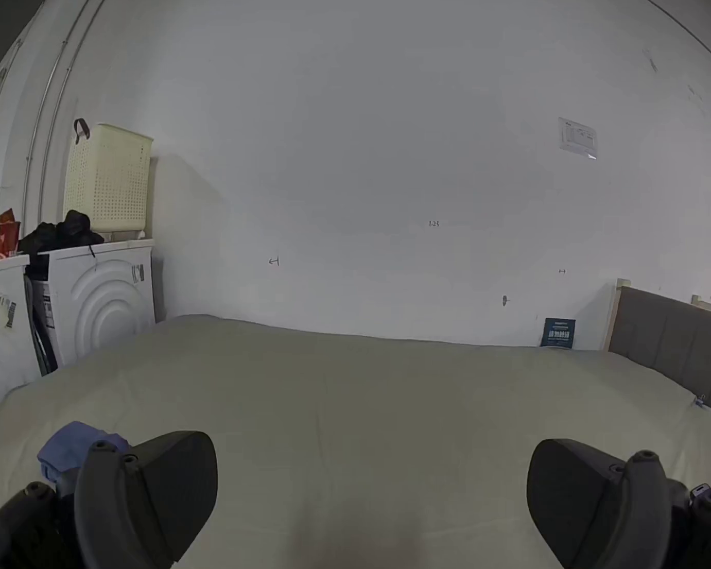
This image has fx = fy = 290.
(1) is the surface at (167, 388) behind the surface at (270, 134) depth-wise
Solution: Nope.
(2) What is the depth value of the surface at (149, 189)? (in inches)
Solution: 48.0
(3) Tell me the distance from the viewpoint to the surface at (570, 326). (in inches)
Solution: 42.4
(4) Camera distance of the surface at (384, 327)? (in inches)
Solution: 46.1
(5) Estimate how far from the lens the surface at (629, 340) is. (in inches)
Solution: 32.8
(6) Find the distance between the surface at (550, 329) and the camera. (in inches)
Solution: 42.9
